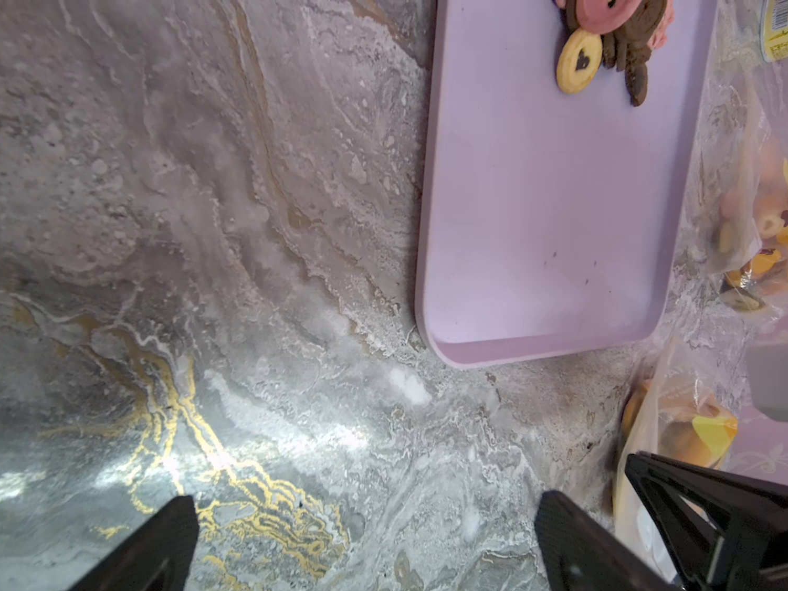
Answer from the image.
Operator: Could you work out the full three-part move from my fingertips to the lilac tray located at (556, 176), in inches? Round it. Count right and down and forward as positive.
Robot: 5, -2, 7
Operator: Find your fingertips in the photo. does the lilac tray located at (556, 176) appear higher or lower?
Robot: higher
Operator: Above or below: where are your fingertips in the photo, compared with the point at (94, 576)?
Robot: above
